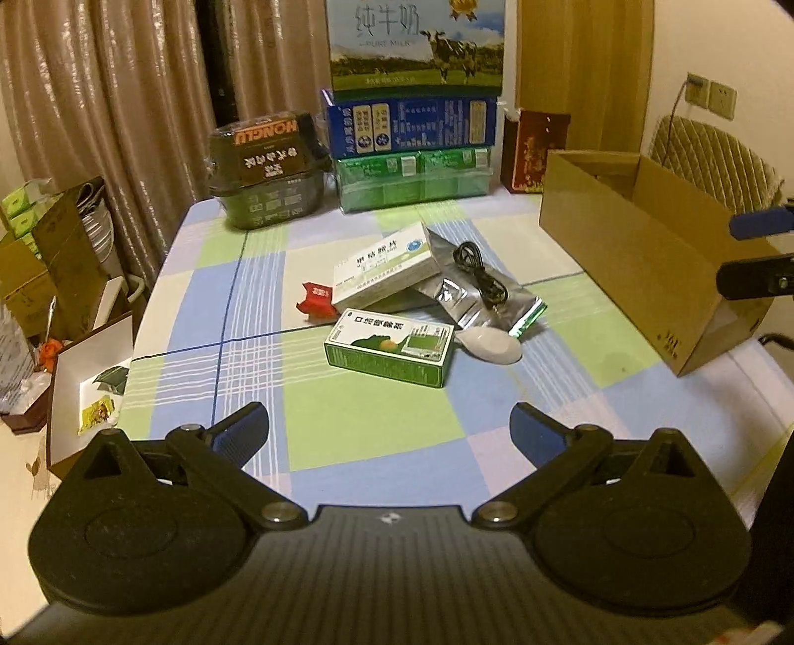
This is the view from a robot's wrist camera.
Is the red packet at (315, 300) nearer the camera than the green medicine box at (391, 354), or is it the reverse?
green medicine box
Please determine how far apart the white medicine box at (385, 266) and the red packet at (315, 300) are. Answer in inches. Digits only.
3.4
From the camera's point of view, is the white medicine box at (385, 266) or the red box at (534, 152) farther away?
red box
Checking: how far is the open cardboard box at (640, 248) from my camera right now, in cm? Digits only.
33.8
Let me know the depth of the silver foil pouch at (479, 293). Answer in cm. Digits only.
37.0
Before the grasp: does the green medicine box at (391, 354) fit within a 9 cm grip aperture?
yep
